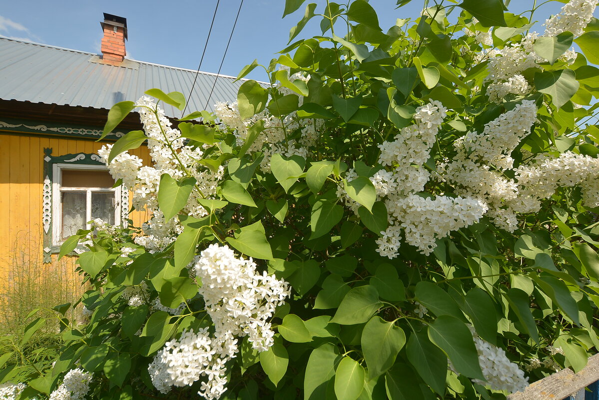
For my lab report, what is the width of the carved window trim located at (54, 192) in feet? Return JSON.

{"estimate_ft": 3.4}

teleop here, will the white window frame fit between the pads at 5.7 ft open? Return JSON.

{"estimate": true}

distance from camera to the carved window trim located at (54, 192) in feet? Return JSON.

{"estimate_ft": 14.2}

